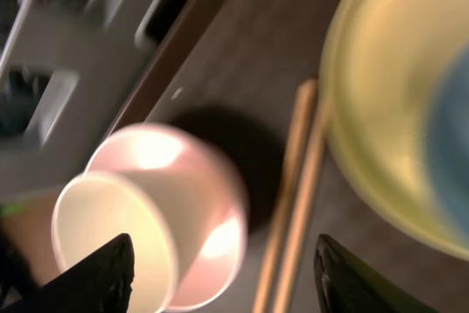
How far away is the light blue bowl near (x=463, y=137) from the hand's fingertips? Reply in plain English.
Straight-line range from the fingertips to the light blue bowl: 15.0 centimeters.

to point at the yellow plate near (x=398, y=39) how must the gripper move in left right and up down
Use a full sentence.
Aiming the tool tip at the yellow plate without moving forward requires 9.8 centimeters right and 6.5 centimeters up.

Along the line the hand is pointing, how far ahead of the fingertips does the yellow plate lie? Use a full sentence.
Ignoring sideways offset, the yellow plate is ahead of the fingertips along the tool axis by 9.6 centimeters.

